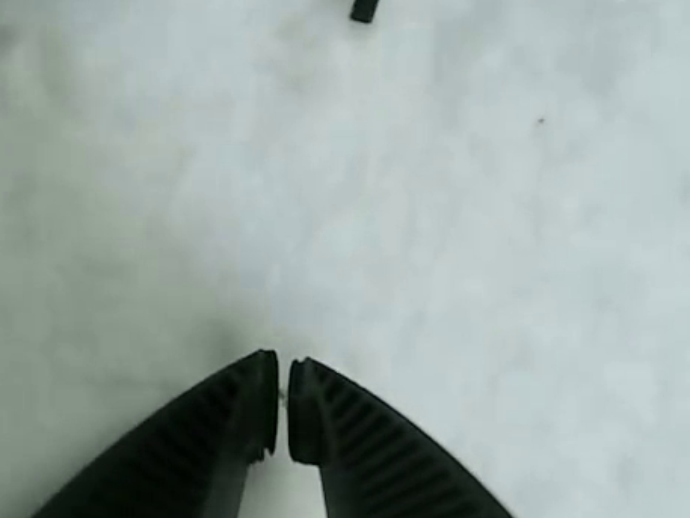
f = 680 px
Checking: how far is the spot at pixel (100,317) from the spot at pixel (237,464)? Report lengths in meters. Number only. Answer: 0.047
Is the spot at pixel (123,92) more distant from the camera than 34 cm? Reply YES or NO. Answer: NO.
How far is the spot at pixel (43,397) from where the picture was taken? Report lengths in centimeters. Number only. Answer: 13.3
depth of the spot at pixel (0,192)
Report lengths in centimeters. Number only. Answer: 13.9
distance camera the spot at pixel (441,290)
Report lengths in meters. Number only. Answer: 0.140
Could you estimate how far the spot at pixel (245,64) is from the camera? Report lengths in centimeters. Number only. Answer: 14.5
